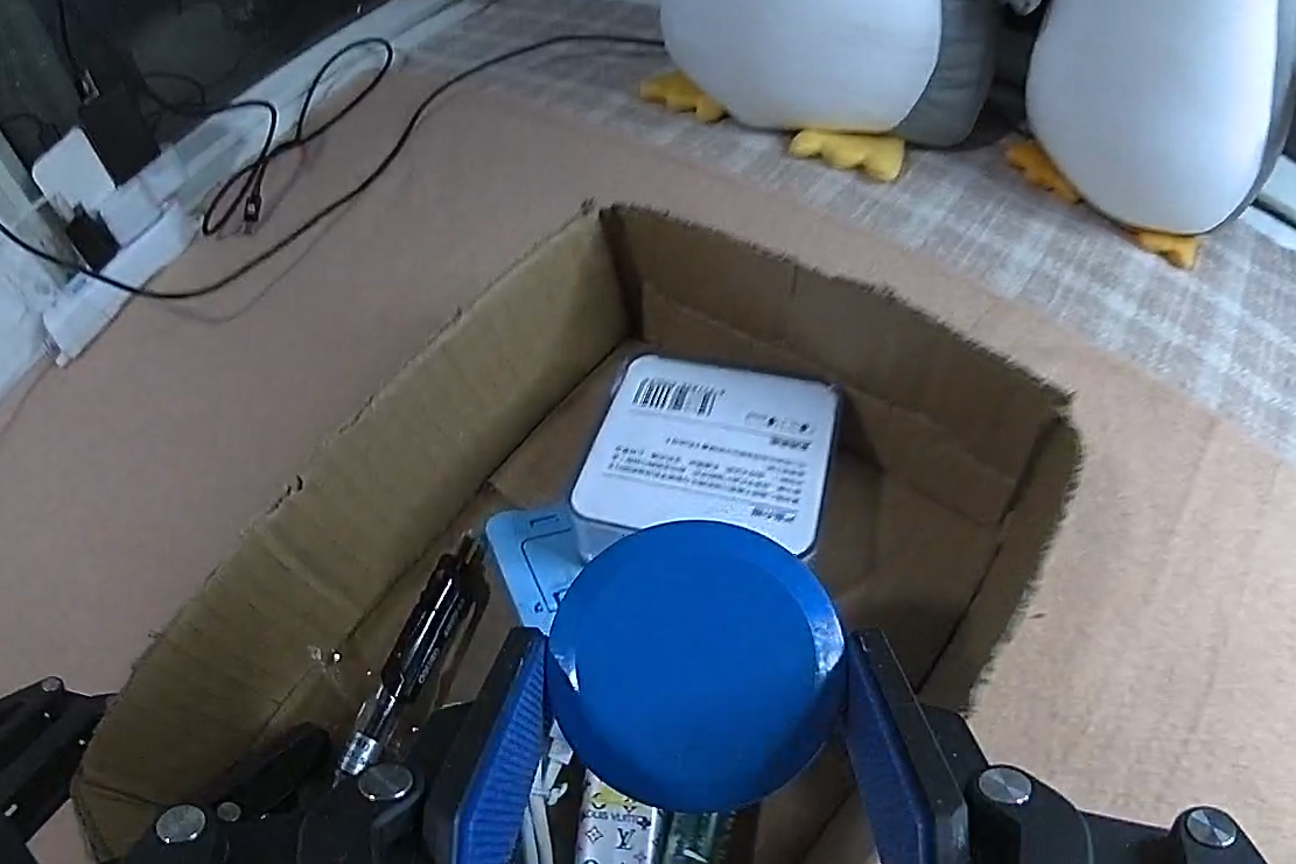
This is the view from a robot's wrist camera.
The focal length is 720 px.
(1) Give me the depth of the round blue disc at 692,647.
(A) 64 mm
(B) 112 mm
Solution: B
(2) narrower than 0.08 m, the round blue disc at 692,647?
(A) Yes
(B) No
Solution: A
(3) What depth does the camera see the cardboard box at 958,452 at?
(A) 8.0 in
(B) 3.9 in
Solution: A
